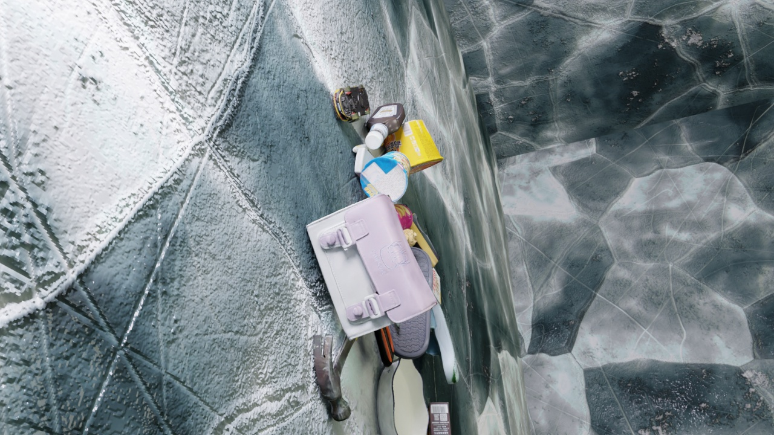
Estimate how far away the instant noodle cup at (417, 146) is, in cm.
137.0
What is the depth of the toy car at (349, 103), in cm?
115.6
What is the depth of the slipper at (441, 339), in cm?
132.7
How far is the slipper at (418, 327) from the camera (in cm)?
116.0
